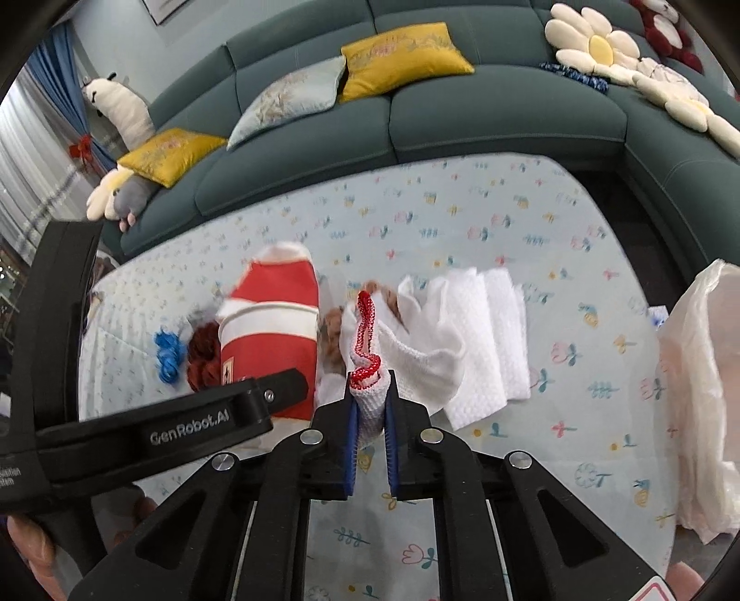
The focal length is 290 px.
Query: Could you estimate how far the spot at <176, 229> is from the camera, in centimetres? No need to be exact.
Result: 89 centimetres
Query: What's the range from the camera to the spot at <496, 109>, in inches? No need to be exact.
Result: 20 inches
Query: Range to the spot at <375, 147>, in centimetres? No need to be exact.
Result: 65 centimetres
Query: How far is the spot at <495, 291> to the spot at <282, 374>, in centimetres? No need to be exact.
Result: 15 centimetres
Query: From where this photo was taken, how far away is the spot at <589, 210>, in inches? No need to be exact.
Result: 8 inches
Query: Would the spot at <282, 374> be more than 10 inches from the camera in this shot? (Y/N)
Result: N
